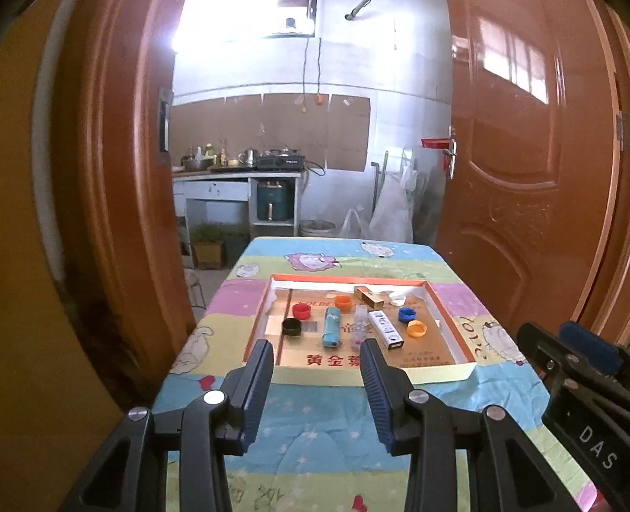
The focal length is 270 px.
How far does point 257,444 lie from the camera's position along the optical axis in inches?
8.31

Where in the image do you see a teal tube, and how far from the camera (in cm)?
(331, 333), 36.2 cm

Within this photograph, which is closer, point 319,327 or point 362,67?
point 319,327

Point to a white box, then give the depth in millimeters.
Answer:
(386, 335), 359 millimeters

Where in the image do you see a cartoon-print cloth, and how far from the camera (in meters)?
(321, 434), 0.229 meters

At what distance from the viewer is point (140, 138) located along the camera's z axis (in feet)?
0.719

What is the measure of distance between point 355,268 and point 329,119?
1833 millimetres

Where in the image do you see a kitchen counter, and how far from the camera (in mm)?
(239, 174), 1665 mm

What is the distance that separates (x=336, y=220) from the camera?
2.262 meters

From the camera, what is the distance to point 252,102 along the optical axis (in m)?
1.948

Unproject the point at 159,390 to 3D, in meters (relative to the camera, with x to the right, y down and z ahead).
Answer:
(-0.195, 0.162, 0.256)

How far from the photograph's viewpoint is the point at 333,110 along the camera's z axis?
197.5 cm

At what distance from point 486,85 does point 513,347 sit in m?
0.910

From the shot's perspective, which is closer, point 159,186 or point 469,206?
point 159,186

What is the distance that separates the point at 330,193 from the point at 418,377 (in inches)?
79.64

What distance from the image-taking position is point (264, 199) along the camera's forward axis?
6.107ft

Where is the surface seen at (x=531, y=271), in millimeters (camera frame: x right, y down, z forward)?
(606, 28, 562)

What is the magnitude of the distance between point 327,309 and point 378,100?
213.2 centimetres

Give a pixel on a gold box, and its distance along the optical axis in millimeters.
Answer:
[367,296], 449 millimeters

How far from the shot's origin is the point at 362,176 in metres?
2.174

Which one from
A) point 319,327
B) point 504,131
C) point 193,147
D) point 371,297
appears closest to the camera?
point 319,327

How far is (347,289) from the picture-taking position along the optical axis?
19.32 inches
